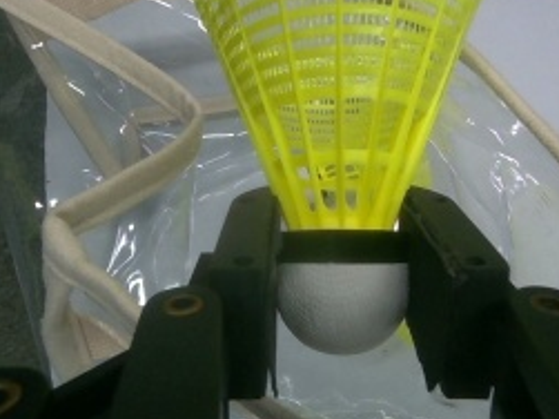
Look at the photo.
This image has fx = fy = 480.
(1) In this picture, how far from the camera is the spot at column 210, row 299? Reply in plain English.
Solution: Judging by eye, the spot at column 210, row 299 is 7.3 cm from the camera.
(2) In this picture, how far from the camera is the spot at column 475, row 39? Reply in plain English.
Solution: Judging by eye, the spot at column 475, row 39 is 34.8 cm from the camera.
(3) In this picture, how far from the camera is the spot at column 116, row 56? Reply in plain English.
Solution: Judging by eye, the spot at column 116, row 56 is 16.9 cm from the camera.
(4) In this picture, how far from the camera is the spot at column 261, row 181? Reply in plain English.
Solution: Judging by eye, the spot at column 261, row 181 is 29.9 cm from the camera.
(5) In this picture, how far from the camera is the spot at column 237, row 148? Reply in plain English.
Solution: Judging by eye, the spot at column 237, row 148 is 30.1 cm from the camera.
